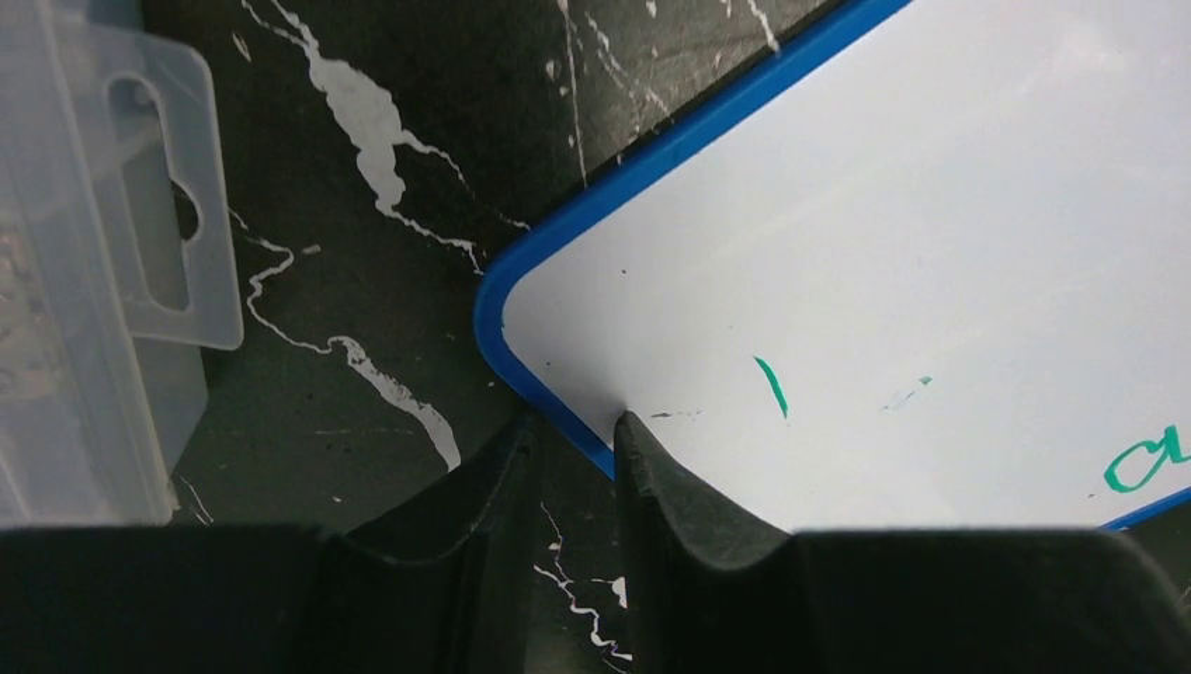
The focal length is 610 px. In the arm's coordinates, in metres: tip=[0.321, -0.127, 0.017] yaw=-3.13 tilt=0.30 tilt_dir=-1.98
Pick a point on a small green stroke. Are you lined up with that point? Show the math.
Small green stroke: pixel (763, 364)
Going straight down, the gripper lands at: (574, 412)
Error right in the image ≈ 0.046 m
Error up in the image ≈ 0.011 m
Image right, in the arm's axes = (cos(yaw), sin(yaw)) = (cos(-3.13), sin(-3.13)) = (-1.000, -0.012)
Image up, in the arm's axes = (-sin(yaw), cos(yaw)) = (0.012, -1.000)
Move = error right × image right + error up × image up = 0.046 × (-1.000, -0.012) + 0.011 × (0.012, -1.000) = (-0.046, -0.012) m
Goal = tip + move = (0.321, -0.127) + (-0.046, -0.012) = (0.275, -0.139) m
Length of the move = √((-0.046)² + (-0.012)²) = 0.048 m
Lined up (within 0.02 m)? 0.048 ≥ 0.02, so no
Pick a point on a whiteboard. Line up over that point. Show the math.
Whiteboard: pixel (865, 287)
Going straight down, the gripper lands at: (574, 412)
Error right in the image ≈ 0.067 m
Error up in the image ≈ 0.031 m
Image right, in the arm's axes = (cos(yaw), sin(yaw)) = (cos(-3.13), sin(-3.13)) = (-1.000, -0.012)
Image up, in the arm's axes = (-sin(yaw), cos(yaw)) = (0.012, -1.000)
Move = error right × image right + error up × image up = 0.067 × (-1.000, -0.012) + 0.031 × (0.012, -1.000) = (-0.067, -0.032) m
Goal = tip + move = (0.321, -0.127) + (-0.067, -0.032) = (0.254, -0.159) m
Length of the move = √((-0.067)² + (-0.032)²) = 0.074 m
Lined up already (within 0.02 m)? 0.074 ≥ 0.02, so no
